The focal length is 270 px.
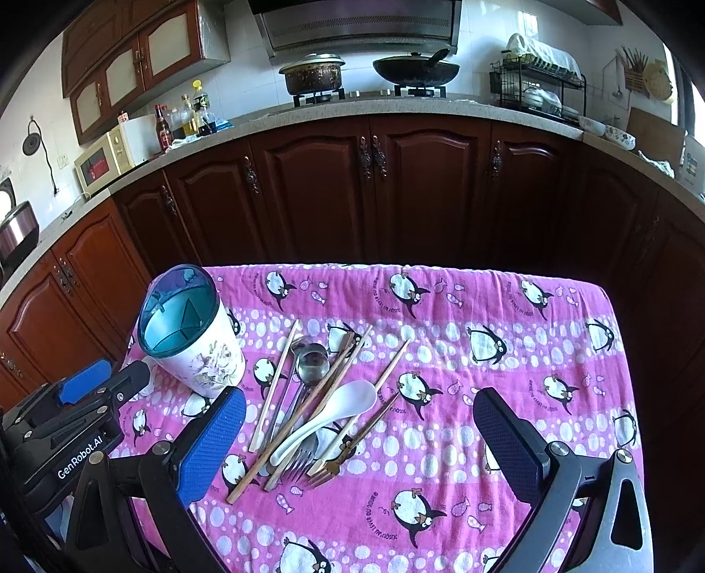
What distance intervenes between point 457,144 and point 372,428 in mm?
846

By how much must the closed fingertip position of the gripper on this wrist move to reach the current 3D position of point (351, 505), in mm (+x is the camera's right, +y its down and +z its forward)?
(-4, 150, 86)

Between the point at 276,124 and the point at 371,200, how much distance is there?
0.416 meters

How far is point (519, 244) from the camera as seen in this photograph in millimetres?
924

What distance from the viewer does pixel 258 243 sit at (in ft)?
3.335

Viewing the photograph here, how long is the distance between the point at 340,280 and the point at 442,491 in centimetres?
29.6

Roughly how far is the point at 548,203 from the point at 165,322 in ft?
3.873

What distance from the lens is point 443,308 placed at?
35.0cm

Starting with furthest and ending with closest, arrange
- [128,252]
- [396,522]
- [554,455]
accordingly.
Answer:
[128,252], [396,522], [554,455]

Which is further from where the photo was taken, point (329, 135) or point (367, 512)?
point (329, 135)

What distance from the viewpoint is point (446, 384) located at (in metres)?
0.301

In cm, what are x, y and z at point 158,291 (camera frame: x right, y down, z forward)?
(-25.7, -2.9, 28.8)

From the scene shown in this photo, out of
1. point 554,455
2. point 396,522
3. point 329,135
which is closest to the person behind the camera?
point 554,455

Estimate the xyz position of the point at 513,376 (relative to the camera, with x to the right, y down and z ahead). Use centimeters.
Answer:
(19.7, 7.9, 29.2)

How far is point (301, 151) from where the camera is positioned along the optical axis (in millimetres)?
755

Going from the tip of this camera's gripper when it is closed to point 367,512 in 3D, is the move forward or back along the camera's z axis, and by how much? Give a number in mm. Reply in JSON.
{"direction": "forward", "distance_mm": 80}

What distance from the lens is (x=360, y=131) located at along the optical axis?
0.702m

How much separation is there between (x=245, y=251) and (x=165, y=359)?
0.903 metres

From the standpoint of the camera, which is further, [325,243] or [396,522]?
[325,243]

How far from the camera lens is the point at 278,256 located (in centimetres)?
106.0

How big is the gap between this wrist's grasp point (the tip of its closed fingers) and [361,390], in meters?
0.186

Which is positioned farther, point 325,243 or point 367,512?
point 325,243

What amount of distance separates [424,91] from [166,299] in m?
1.092

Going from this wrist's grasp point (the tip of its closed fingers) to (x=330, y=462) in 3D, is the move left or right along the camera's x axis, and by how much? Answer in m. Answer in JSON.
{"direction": "left", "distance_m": 0.027}

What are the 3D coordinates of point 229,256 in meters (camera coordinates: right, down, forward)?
(-0.540, -0.245, 1.061)

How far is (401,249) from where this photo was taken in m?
1.009

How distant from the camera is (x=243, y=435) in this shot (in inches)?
10.92
